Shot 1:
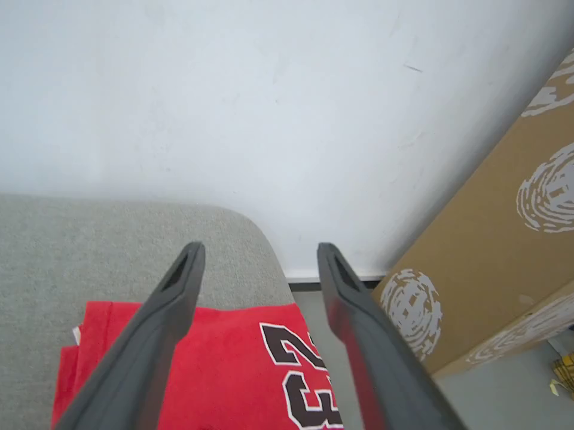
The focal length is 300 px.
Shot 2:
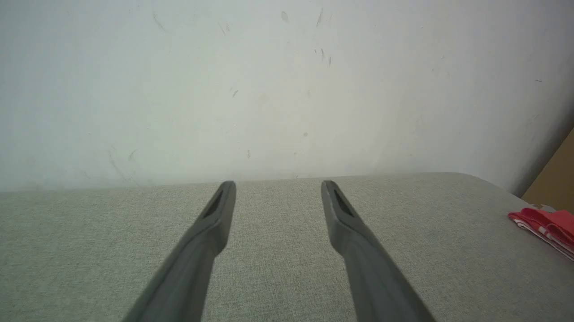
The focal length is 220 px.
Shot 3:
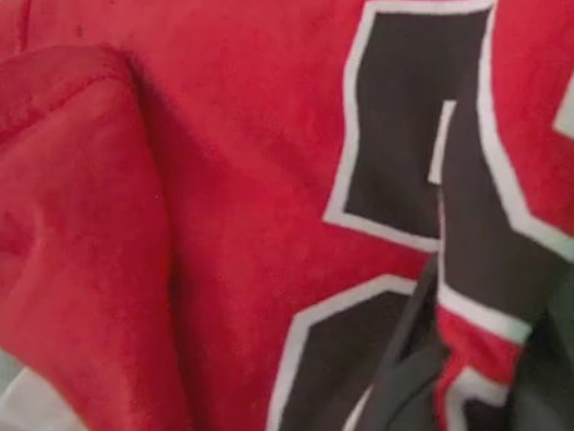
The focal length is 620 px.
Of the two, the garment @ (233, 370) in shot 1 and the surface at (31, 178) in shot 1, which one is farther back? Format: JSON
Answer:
{"result": "surface at (31, 178) in shot 1"}
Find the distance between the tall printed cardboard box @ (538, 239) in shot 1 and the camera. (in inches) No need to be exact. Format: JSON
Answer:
{"result_in": 20}
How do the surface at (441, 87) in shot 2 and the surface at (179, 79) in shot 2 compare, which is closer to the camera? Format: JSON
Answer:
{"result": "surface at (179, 79) in shot 2"}
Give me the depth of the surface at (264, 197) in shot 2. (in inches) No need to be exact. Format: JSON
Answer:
{"result_in": 13}
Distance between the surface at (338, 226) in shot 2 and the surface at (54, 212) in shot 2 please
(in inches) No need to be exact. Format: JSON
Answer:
{"result_in": 14}
